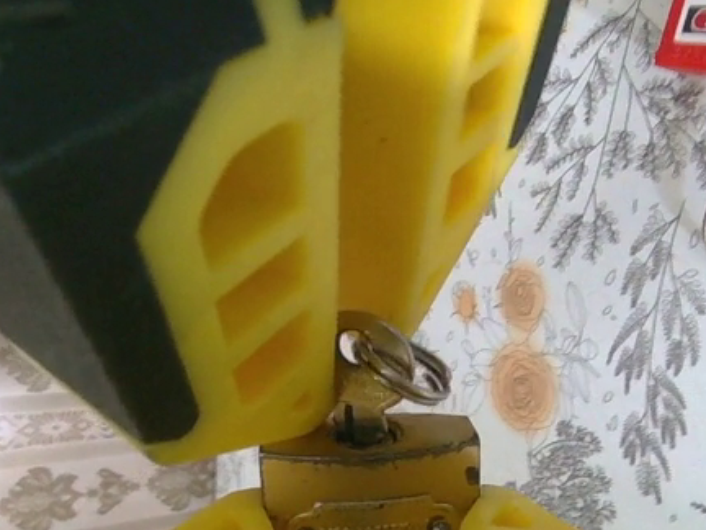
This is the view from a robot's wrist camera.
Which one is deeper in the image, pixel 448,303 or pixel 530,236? pixel 448,303
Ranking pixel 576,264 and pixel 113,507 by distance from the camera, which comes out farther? pixel 113,507
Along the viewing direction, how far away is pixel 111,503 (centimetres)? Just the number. 62.9
